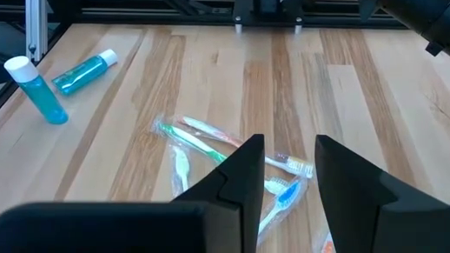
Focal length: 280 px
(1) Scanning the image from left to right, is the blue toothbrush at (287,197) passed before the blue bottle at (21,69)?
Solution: No.
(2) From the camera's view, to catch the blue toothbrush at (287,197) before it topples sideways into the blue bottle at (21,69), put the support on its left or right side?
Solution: Left.
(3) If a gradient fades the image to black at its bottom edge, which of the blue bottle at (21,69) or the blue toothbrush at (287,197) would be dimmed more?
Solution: The blue toothbrush.
